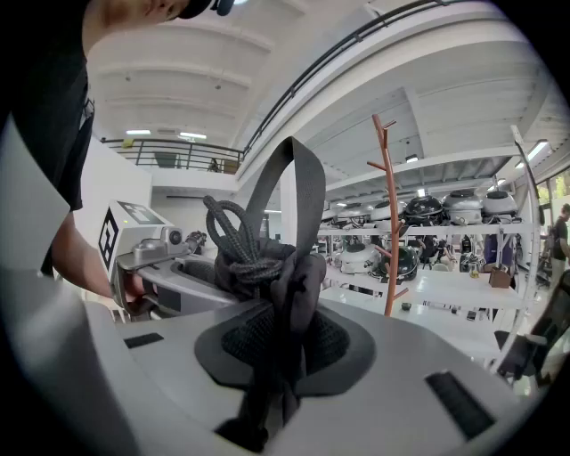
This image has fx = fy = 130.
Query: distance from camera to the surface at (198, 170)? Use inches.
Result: 129.4 in
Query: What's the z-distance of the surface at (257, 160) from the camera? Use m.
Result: 2.556 m
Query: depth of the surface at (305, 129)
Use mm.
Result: 1488 mm
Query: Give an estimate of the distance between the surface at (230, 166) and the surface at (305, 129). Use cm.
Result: 317.2 cm
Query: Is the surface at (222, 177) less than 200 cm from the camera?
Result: no
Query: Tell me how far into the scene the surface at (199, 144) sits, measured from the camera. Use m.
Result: 3.244 m
